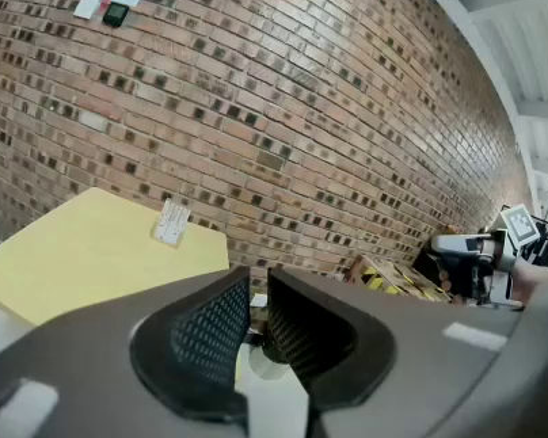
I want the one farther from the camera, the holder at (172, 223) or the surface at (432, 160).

the surface at (432, 160)

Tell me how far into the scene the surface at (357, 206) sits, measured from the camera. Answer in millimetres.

1056 millimetres

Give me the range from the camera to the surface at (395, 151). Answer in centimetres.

97.8 centimetres

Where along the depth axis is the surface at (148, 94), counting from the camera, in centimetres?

57.9 centimetres

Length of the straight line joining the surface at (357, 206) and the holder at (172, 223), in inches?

34.6 inches

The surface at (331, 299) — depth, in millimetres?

78 millimetres

